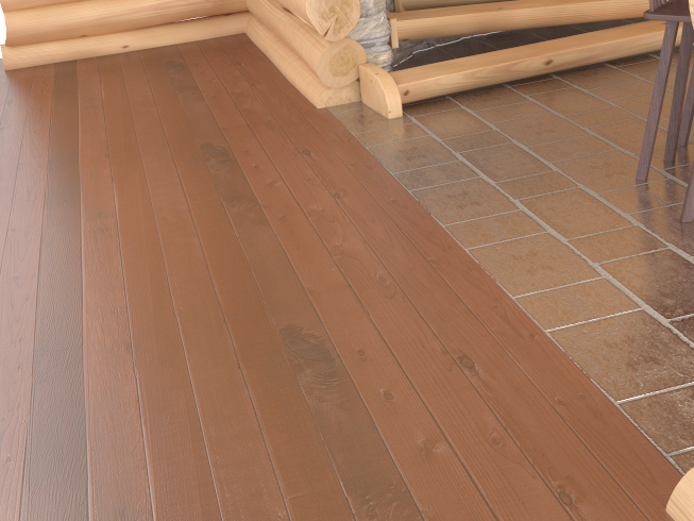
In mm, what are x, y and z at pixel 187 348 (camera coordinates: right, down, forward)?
(-639, 351, 3776)

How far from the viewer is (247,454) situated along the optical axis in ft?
10.2

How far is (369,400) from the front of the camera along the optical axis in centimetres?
331

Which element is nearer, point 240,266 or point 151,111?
point 240,266

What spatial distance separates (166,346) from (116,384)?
297 millimetres

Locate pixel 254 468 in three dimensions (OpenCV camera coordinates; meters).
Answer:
(-0.30, 0.67, 3.03)

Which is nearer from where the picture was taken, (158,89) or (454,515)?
(454,515)

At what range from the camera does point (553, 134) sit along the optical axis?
5.62 m

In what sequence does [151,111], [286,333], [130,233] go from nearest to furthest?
1. [286,333]
2. [130,233]
3. [151,111]

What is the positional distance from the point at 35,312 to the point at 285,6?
3.87 m

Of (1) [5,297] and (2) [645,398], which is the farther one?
(1) [5,297]

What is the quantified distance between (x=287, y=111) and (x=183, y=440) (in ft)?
12.6

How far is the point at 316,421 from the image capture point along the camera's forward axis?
323 centimetres

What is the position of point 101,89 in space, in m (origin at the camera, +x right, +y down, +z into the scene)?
(-2.05, -1.42, 7.83)

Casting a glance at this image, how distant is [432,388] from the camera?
334cm

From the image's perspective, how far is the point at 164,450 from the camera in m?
3.17

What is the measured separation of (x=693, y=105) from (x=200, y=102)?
3626 mm

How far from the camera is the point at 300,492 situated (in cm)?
290

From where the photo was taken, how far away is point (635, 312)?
3.66 metres

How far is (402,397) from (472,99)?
141 inches

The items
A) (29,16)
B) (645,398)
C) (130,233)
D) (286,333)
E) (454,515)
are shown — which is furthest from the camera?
(29,16)

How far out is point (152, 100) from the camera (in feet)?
24.1

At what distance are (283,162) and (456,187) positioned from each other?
119 centimetres
